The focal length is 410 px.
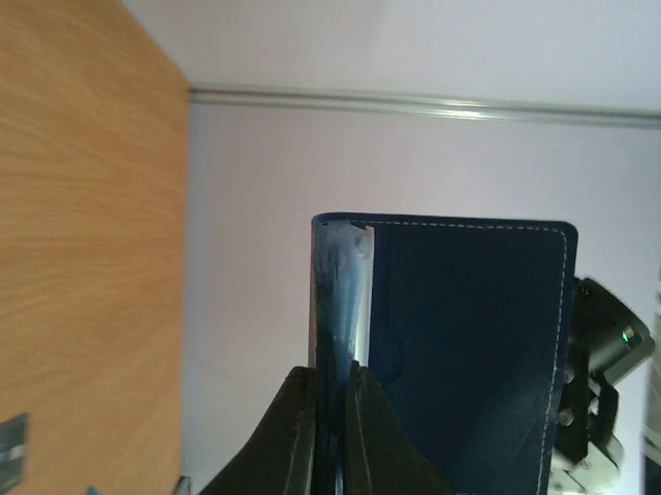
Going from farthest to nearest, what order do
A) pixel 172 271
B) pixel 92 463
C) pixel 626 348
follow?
pixel 172 271 → pixel 92 463 → pixel 626 348

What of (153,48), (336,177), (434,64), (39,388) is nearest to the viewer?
(39,388)

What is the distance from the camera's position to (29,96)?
30.5 centimetres

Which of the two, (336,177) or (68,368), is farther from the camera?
(336,177)

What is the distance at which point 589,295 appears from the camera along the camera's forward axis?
29.8 centimetres

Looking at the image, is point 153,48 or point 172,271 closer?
point 153,48

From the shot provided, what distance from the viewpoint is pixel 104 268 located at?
0.43 m

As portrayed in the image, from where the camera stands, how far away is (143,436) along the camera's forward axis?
55.7 cm

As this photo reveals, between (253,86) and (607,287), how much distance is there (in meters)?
0.76

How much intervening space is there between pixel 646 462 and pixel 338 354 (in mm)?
928

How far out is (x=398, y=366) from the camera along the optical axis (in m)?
0.14

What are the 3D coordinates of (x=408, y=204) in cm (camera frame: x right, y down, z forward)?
(15.1, -7.4, 75.1)

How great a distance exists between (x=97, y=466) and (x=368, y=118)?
0.65m

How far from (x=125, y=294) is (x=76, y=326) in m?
0.10

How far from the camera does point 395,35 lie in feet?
1.63

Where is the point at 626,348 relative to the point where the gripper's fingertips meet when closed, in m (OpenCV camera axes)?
(0.215, 0.041, 0.194)

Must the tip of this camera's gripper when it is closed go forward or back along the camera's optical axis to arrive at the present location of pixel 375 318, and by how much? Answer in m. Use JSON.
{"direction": "forward", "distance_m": 0.043}

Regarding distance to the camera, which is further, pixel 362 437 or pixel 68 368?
pixel 68 368

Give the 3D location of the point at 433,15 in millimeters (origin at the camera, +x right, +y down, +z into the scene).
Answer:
(118, -255, 448)

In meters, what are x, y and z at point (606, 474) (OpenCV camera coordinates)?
(0.207, 0.171, 0.298)

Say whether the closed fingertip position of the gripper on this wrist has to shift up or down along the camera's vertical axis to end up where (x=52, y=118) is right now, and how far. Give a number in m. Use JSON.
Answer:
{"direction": "up", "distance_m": 0.139}

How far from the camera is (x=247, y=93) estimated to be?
0.72m

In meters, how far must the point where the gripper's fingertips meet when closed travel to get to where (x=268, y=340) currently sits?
0.68

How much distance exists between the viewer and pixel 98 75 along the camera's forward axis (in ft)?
1.31

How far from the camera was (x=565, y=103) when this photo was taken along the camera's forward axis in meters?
0.71

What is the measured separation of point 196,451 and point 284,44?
722 mm
